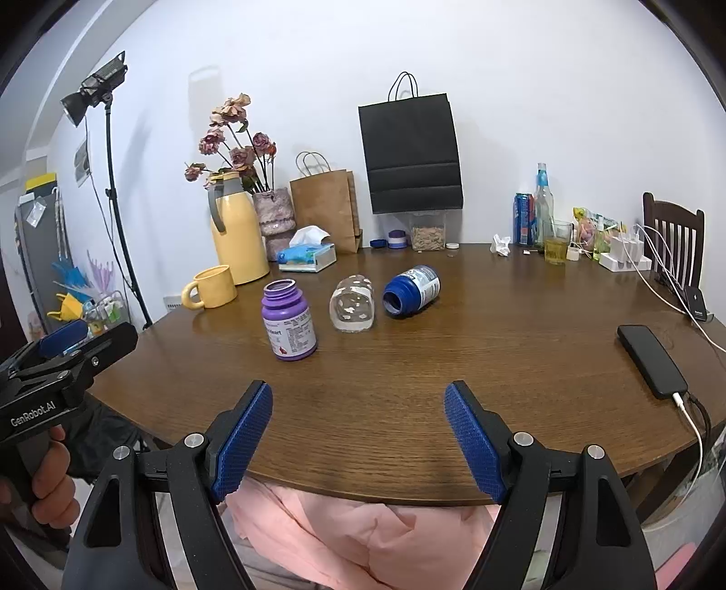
Operator: Let's figure out how wide the blue bottle @ (412, 291) is. Reply in plain English.
Robot: About 63 mm across.
Operator: So how far away from us is the upright purple bottle @ (289, 320) in this picture? Reply in plain English.
Robot: The upright purple bottle @ (289, 320) sits about 339 mm away.
Operator: Work out how far the blue bottle @ (412, 291) is from the camera's viewpoint. Reply in plain English.
Robot: Close to 411 mm.
